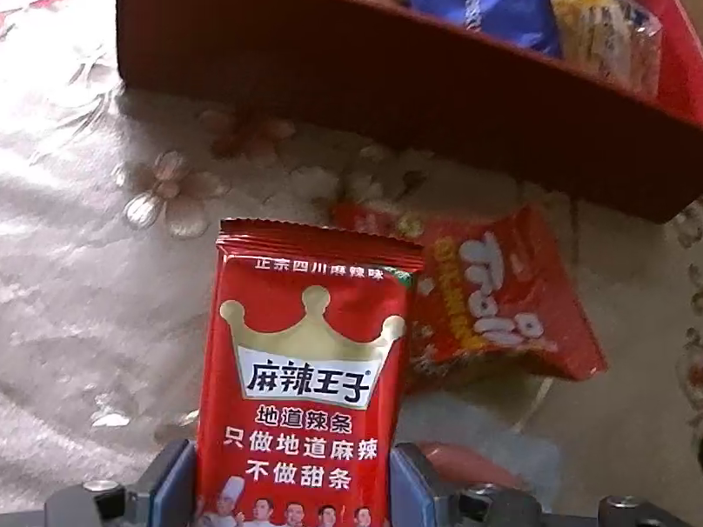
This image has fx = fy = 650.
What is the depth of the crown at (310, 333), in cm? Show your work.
Actual size ≈ 1.9 cm
Opposite edges: (309, 360), (313, 285)
Size in pixels = √((313 - 309)² + (360 - 285)²) = 75 px
Depth = focal length · actual size / size in pixels = 650 · 1.9 / 75 = 16.5 cm
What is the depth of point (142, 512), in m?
0.105
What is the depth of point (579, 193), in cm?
28.4
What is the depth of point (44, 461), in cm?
18.6
